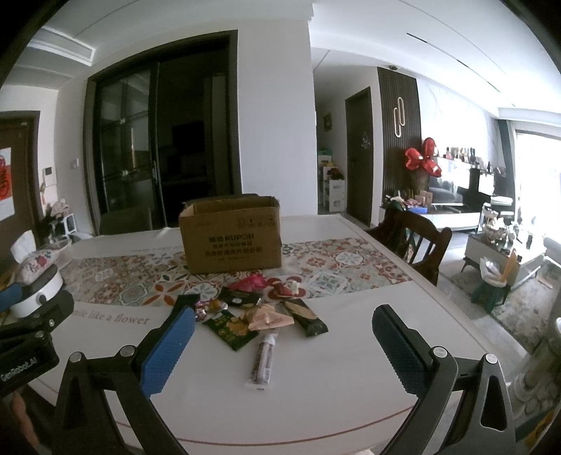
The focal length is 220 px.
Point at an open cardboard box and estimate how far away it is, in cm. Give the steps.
Pixel: (231, 238)
Edges: (181, 237), (280, 229)
Size in the image = sqrt((280 - 181)^2 + (237 - 229)^2) = 99 px
Physical size: about 22.8 cm
Depth = focal length * physical size / size in the image = 220 * 22.8 / 99 = 50.7 cm
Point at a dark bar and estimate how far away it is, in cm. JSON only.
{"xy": [306, 316], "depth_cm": 33.1}
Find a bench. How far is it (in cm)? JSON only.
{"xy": [333, 367], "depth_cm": 25.1}
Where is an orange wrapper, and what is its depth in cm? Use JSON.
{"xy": [270, 319], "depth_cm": 30.4}
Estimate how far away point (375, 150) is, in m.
2.56
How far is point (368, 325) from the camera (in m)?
0.32
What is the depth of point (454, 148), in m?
2.33
